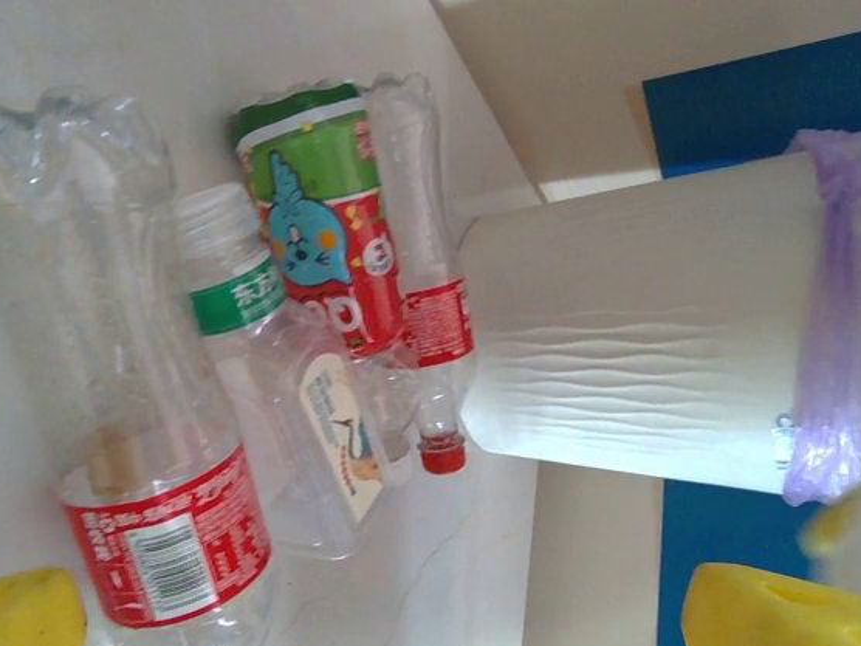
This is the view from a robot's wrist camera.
If this photo were rotated 90 degrees clockwise, would the green-and-red cartoon label @ (307,161) be below or above the red label @ (171,556)? Return JSON.
Answer:
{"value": "below"}
If the red label @ (171,556) is nudged a bit to the left in the camera view, does the horizontal gap between it and the green-and-red cartoon label @ (307,161) shrink? Return JSON.
Answer:
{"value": "no"}
If the photo is revealed on screen with a downward wipe, which of the green-and-red cartoon label @ (307,161) or the red label @ (171,556) shows up first? Return JSON.
Answer:
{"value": "the green-and-red cartoon label"}
